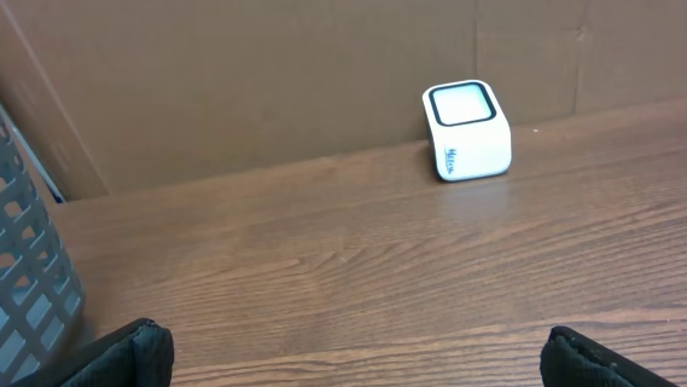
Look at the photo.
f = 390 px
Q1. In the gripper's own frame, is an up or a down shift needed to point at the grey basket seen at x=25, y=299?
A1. It's down.

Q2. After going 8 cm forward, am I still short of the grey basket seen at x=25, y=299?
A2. yes

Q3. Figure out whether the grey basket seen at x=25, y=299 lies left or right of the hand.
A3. Pretty sure it's left.

